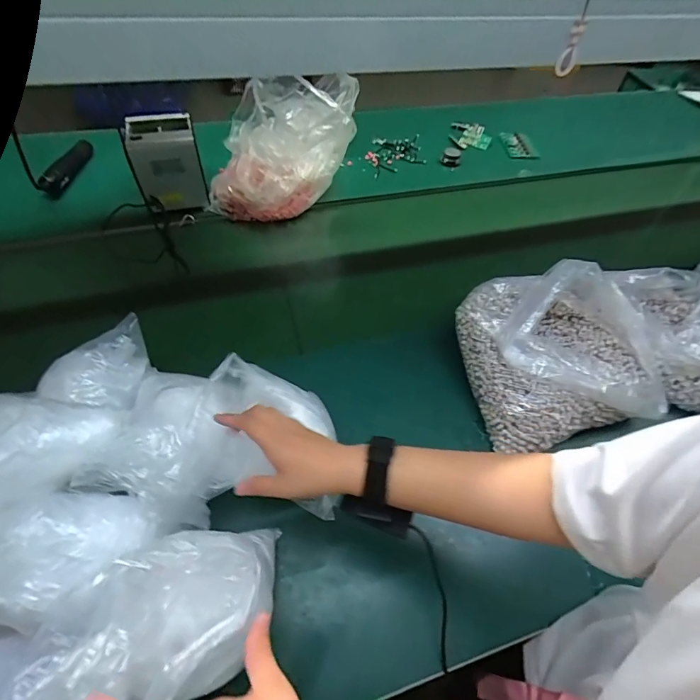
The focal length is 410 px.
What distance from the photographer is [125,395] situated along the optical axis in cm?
52.3

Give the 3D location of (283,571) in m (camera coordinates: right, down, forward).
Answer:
(-0.078, 0.259, 0.477)

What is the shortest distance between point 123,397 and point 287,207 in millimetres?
533

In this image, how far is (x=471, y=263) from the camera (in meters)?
0.862

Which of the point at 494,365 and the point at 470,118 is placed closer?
the point at 494,365

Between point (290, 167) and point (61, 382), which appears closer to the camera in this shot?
point (61, 382)

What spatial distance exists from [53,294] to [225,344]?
30.2 cm

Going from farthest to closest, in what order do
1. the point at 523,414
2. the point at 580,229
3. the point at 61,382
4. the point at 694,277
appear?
1. the point at 580,229
2. the point at 694,277
3. the point at 523,414
4. the point at 61,382

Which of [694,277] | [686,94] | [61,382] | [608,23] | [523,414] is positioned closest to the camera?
[608,23]

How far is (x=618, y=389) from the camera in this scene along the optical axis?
55.9 cm

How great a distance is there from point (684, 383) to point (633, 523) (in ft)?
1.581

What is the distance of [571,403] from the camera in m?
0.559

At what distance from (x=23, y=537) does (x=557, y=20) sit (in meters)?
0.671

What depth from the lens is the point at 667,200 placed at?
119.2 cm

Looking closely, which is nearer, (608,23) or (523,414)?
(608,23)

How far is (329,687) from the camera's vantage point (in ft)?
1.387

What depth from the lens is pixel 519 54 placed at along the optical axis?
15.11 inches

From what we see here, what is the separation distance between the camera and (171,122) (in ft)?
2.612

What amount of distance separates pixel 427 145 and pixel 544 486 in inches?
37.82

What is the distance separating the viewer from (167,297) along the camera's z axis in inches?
29.31

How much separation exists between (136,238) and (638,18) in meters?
0.768

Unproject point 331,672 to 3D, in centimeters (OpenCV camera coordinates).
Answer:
(-1.9, 34.2, 43.2)

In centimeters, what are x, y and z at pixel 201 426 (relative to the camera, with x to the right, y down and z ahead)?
(-15.6, 8.0, 42.9)
